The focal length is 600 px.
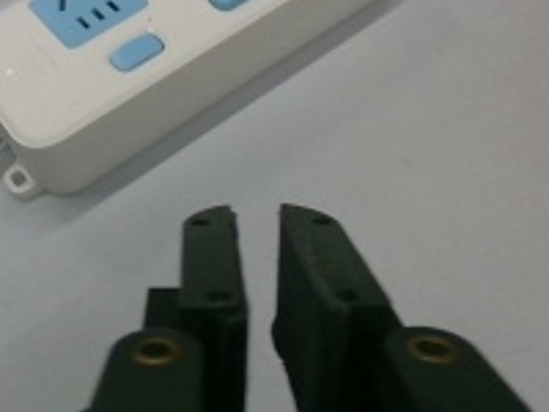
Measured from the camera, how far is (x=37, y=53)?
19.8 centimetres

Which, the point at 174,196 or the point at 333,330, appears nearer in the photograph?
the point at 333,330

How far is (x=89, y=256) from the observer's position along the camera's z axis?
190mm

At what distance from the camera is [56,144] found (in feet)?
0.587

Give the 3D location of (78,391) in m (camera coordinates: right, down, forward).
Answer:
(-0.057, 0.054, 0.167)

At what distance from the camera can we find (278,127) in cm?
21.8

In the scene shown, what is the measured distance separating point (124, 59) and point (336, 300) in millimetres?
146

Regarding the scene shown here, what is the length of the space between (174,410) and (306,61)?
19.1 cm

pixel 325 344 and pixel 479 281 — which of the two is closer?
pixel 325 344

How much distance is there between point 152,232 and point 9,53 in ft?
0.263

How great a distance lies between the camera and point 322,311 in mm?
77

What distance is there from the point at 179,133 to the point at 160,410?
16.4 cm

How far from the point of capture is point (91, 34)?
202mm

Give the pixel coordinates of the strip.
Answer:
(177, 26)

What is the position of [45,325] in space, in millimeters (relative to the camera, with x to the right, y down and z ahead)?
(-71, 37, 178)

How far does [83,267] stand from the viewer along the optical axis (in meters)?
0.188

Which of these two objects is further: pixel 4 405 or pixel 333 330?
pixel 4 405

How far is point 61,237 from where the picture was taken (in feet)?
0.636
